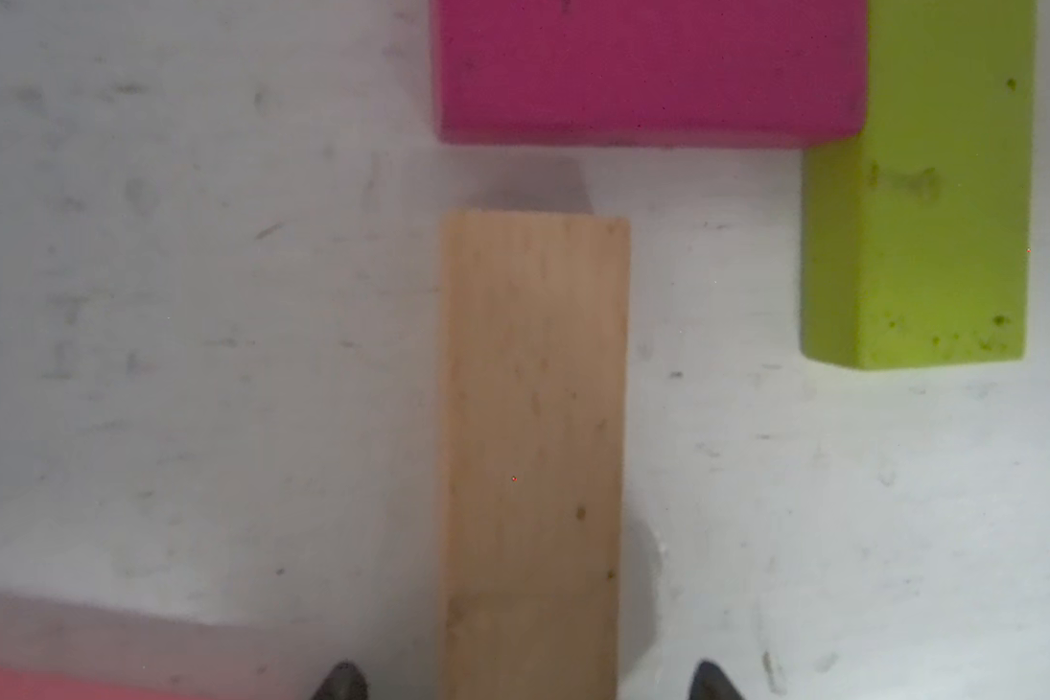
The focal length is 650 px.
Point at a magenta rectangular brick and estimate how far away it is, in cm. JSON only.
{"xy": [646, 8], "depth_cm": 8.4}
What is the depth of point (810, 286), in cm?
10.5
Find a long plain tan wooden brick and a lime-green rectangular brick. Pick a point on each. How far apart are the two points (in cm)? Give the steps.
Long plain tan wooden brick: at (529, 462), depth ≈ 8.5 cm
Lime-green rectangular brick: at (921, 164), depth ≈ 9.4 cm
Difference across the image ≈ 6.9 cm
Depth difference = 9.4 − 8.5 = 0.9 cm
Straight-line distance = √(difference across the image² + depth difference²) = √(6.9² + 0.9²) = 7.0 cm
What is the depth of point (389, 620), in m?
0.098
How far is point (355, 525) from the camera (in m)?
0.096
